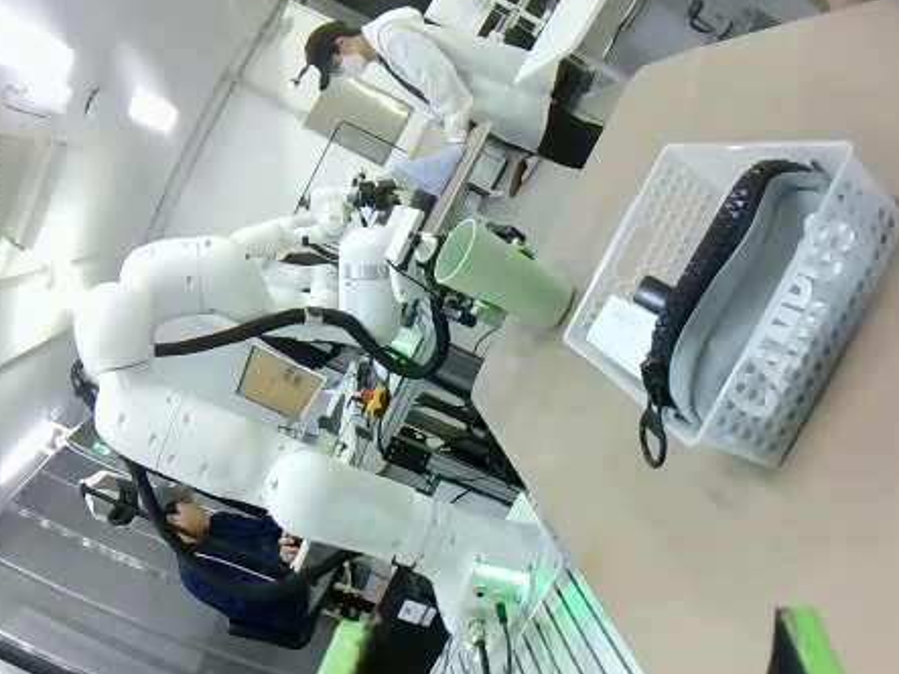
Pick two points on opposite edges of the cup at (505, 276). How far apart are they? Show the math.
Real size ≈ 7.7 cm
Endpoints: (493, 305), (518, 249)
Size in pixels = √((518 - 493)² + (305 - 249)²) = 61 px
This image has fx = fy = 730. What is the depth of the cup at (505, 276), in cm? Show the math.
Depth = focal length · real size / size in pixels = 730 · 7.7 / 61 = 92.1 cm
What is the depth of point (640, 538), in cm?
58.4
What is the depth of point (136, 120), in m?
3.505
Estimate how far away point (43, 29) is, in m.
2.120
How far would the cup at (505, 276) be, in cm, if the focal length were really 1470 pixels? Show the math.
Depth = focal length · real size / size in pixels = 1470 · 7.7 / 61 = 185.6 cm
